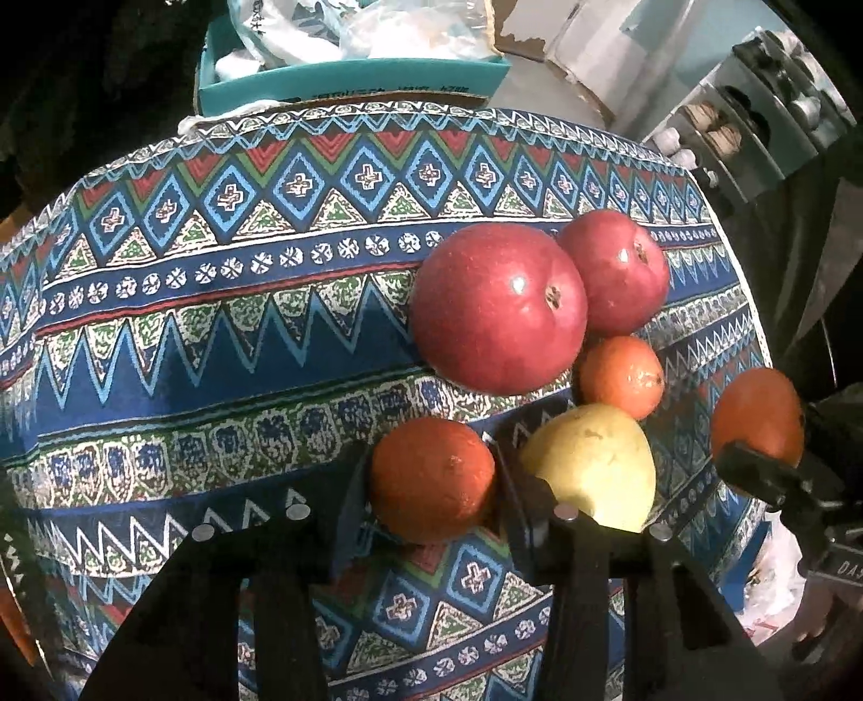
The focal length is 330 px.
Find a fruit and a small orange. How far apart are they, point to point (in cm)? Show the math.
Fruit: at (499, 302), depth ≈ 10.1 cm
Small orange: at (621, 371), depth ≈ 14.2 cm
Gap in the image plane ≈ 7.5 cm
Depth gap = 14.2 - 10.1 = 4.1 cm
Distance = √(gap in the image plane² + depth gap²) = √(7.5² + 4.1²) = 8.5 cm
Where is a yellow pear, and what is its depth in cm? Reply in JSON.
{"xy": [591, 453], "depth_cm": 9.9}
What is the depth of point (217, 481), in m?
0.104
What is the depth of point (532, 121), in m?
0.190
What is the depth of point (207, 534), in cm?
6.2
